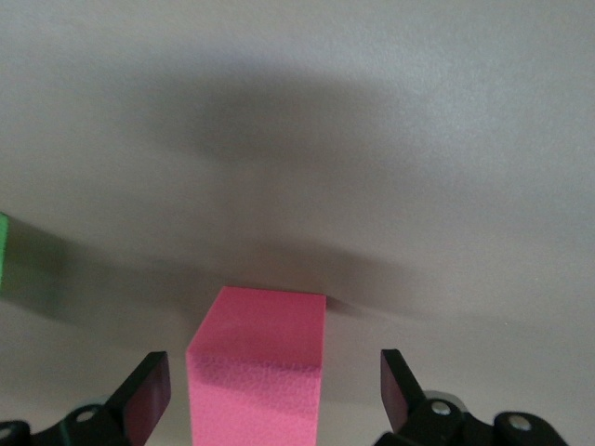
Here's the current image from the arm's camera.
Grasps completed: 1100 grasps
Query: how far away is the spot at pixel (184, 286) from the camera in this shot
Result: 21.3 cm
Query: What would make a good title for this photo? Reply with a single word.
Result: Block
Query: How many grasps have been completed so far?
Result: 1100 grasps
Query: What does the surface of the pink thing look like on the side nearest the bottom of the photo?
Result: rough and speckled
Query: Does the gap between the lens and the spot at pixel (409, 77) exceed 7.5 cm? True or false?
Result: True
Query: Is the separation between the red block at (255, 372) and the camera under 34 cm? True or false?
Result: True
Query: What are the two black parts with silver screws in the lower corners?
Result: gripper fingers
